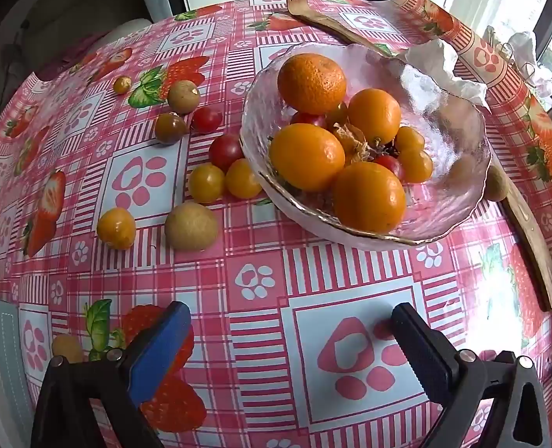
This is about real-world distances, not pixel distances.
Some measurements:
What is the Euclidean distance between pixel (104, 217) and pixel (126, 281)? Round it. Use a full sentence.
Answer:
From pixel (104, 217) to pixel (126, 281) it is 4 cm.
Depth order question: does pixel (87, 222) come after pixel (350, 342) going away from the camera? Reply YES or NO.
Answer:
YES.
Camera-to-pixel (180, 131) range? Round it. Use a full sentence.
Answer:
Pixel (180, 131) is at a depth of 14 cm.
What is the Euclidean distance between pixel (350, 342) and pixel (180, 131)? Round it. Use a full sentence.
Answer:
Pixel (350, 342) and pixel (180, 131) are 16 cm apart.
is the camera less than 27 cm away from pixel (314, 113)
Reply YES or NO.
Answer:
YES.
How far from the camera would you say pixel (392, 95) is? Round it. Use a full sentence.
Answer:
In camera coordinates, pixel (392, 95) has a depth of 13 cm.
please estimate depth for pixel (104, 217)
Round it. Use a full sentence.
Answer:
From where the picture was taken, pixel (104, 217) is about 11 cm away.
